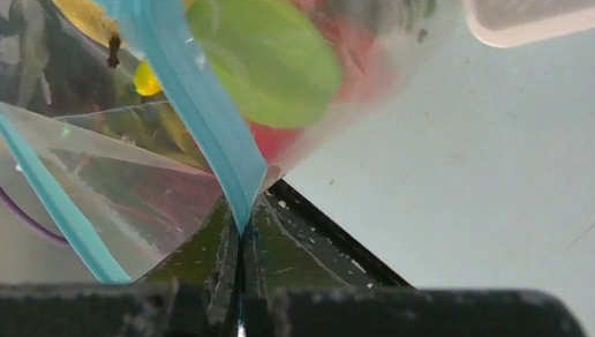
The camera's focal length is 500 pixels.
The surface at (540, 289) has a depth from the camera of 37.8cm.
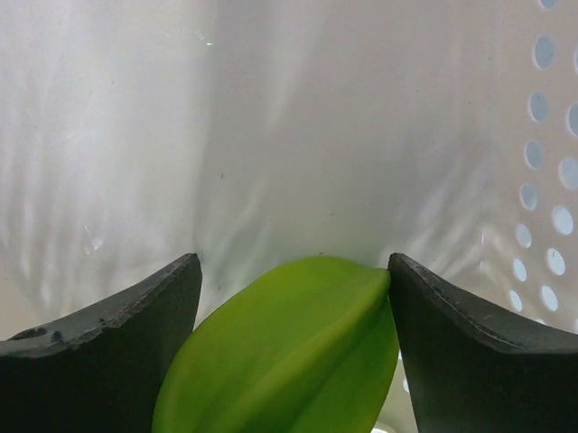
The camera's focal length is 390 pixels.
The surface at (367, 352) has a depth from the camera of 12.3cm.
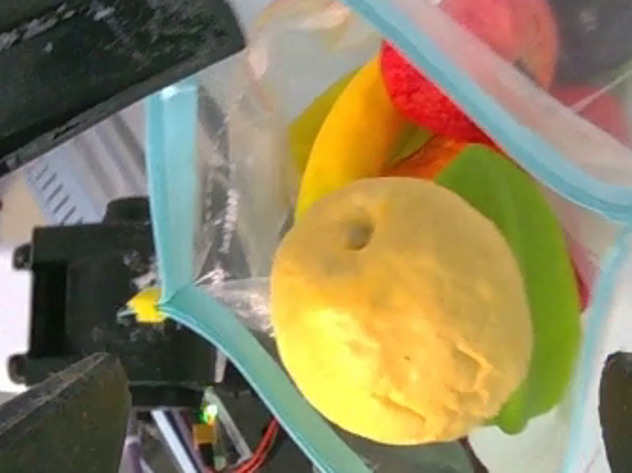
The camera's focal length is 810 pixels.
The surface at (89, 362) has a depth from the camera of 13.8cm.
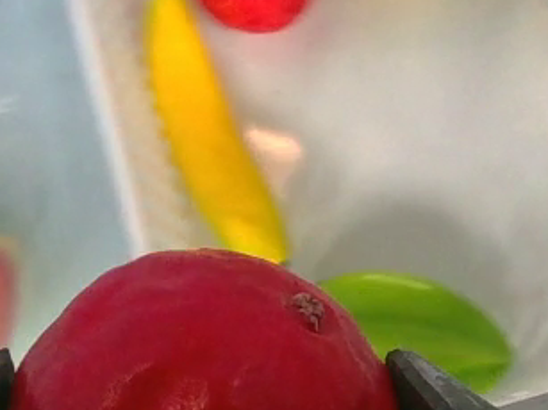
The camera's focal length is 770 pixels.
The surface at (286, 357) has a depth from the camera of 11.1cm.
